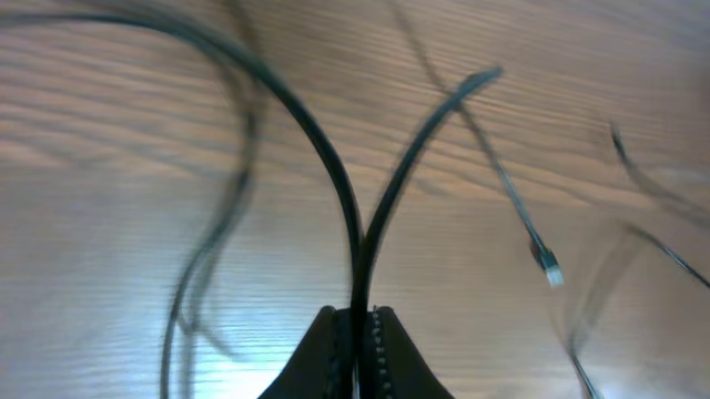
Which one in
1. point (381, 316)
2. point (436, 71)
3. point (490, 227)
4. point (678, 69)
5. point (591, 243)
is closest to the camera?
point (381, 316)

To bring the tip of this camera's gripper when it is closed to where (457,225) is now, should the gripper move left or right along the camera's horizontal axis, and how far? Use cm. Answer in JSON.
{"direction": "right", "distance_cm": 8.9}

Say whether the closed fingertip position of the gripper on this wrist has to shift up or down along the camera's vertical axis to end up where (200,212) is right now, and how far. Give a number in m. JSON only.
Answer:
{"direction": "up", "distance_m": 0.025}

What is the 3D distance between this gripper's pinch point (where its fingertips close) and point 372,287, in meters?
0.202

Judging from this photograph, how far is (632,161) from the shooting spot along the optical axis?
1.263 feet

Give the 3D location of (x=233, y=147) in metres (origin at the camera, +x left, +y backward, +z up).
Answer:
(0.089, -0.257, 0.037)

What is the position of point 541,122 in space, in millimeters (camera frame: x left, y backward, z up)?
(-177, -344, 74)

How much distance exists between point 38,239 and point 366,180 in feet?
0.723

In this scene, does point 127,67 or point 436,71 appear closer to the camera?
point 127,67

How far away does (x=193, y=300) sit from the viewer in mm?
251

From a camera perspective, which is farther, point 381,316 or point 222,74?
point 222,74

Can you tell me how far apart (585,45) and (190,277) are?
0.419 metres

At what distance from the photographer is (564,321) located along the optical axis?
1.178ft

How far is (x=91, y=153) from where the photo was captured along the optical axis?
22.9cm

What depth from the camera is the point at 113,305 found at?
23.5 centimetres

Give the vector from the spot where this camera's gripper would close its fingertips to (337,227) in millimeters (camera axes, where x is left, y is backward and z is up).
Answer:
(15, -187, 12)

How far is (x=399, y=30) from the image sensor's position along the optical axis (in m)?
0.295

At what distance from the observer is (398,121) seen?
0.296 meters

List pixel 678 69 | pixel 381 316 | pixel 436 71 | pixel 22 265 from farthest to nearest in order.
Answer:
1. pixel 678 69
2. pixel 436 71
3. pixel 22 265
4. pixel 381 316

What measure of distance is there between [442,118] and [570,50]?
0.165 metres

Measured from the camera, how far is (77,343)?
0.229 metres

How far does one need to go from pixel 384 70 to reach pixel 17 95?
244mm

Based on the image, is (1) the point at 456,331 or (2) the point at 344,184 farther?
(1) the point at 456,331

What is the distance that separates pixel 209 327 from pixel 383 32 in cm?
26.1

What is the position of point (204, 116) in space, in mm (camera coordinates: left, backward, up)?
(107, -250, 58)

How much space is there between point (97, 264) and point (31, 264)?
0.113 ft

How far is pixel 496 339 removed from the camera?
0.333 meters
